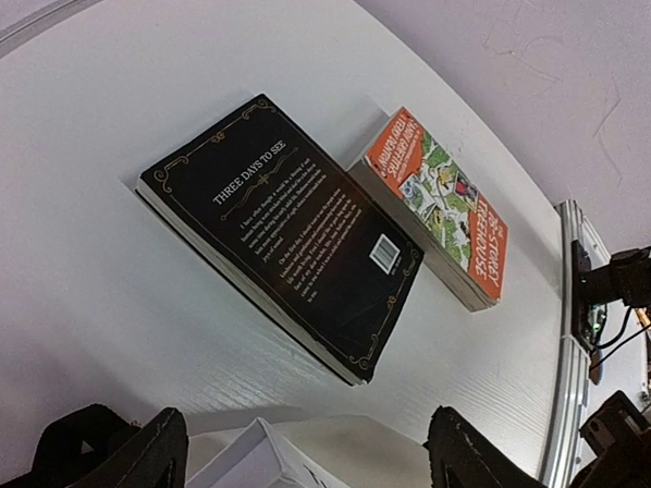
Question: If I'm looking through this camera, how far away is the orange book @ (x=442, y=202), in m?
Answer: 0.358 meters.

Question: how much further back is the black book @ (x=284, y=240) compared to the spot at (x=68, y=279)
(in m)
Answer: 0.077 meters.

Question: distance camera the spot at (x=358, y=400)
(in m)
Answer: 0.262 meters.

Question: depth check: the spot at (x=335, y=157) vs the spot at (x=171, y=450), which is farther
Answer: The spot at (x=335, y=157).

Question: Estimate the distance from the camera to the spot at (x=45, y=90). (in m)
Answer: 0.206 meters.

Question: How much deeper does the spot at (x=531, y=382) sit in the image than the spot at (x=130, y=110), in m?
Answer: 0.150 meters.

